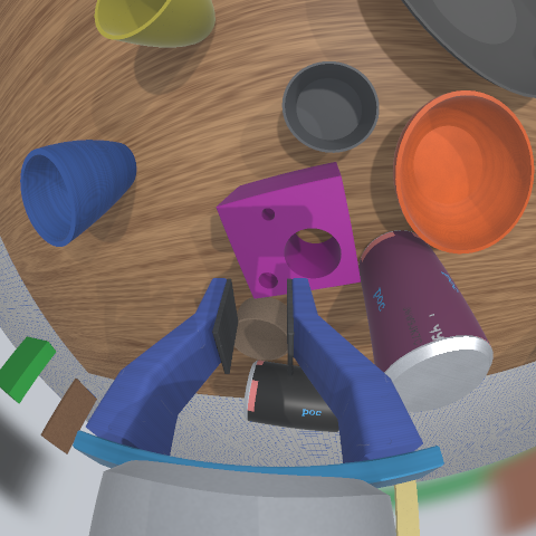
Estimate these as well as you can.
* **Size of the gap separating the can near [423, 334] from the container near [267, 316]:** 7.5 cm
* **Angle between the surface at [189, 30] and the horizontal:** 83 deg
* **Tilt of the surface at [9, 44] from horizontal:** 0 deg
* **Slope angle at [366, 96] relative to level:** 83 deg
